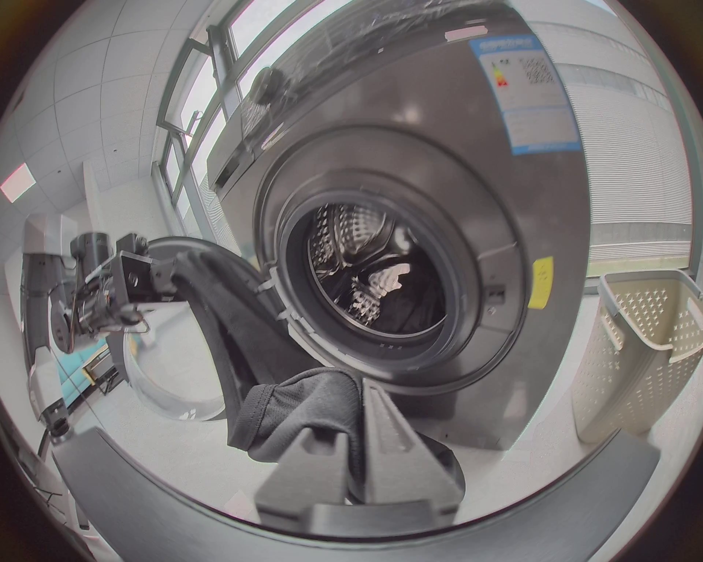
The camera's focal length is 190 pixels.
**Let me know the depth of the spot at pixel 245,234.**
Approximately 367 mm.

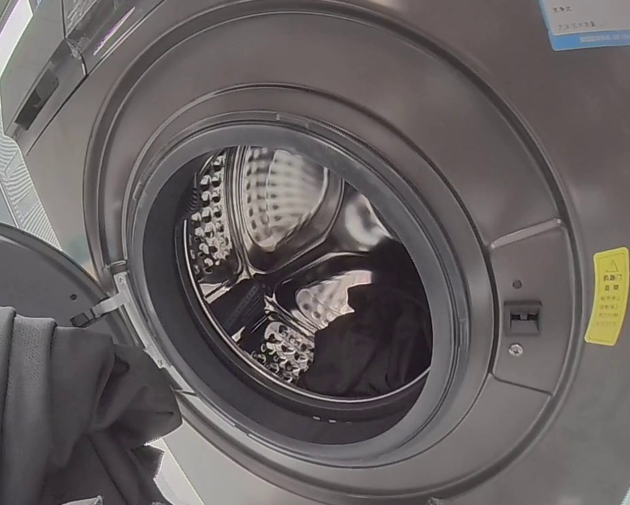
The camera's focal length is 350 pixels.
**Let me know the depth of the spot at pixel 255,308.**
Approximately 604 mm.

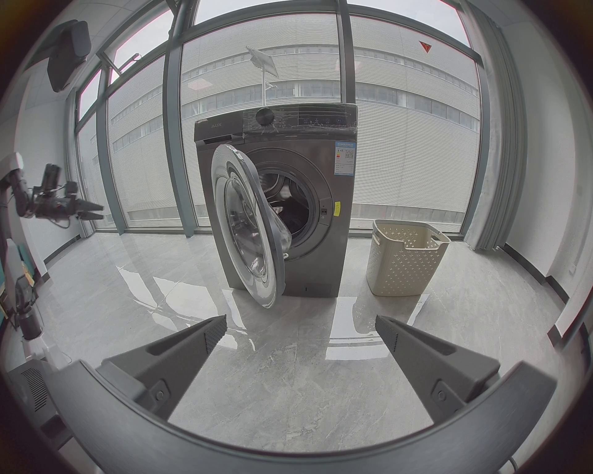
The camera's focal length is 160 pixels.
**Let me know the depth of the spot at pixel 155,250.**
Approximately 1226 mm.

